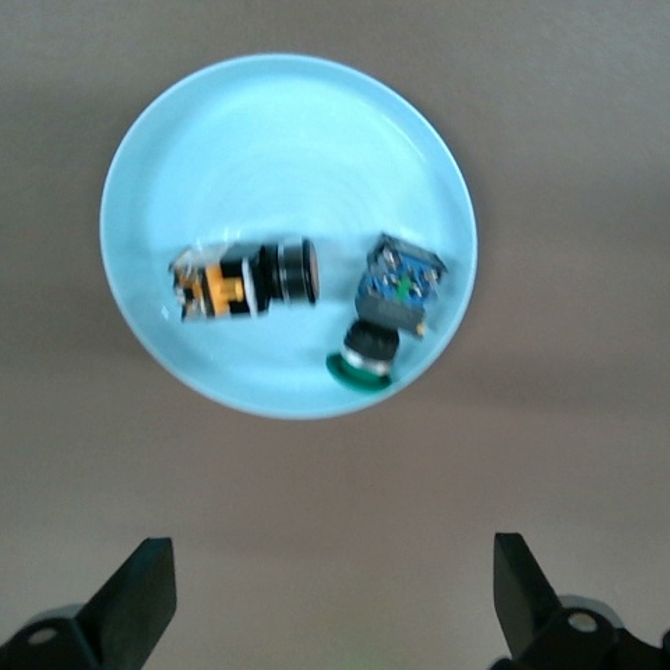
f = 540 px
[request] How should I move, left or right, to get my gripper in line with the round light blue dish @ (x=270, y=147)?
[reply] Left.
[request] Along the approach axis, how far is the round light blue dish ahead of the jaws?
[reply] Approx. 0.111 m.
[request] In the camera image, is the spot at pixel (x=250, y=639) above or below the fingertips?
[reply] Below.
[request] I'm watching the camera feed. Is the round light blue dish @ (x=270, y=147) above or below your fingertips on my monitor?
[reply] Above.
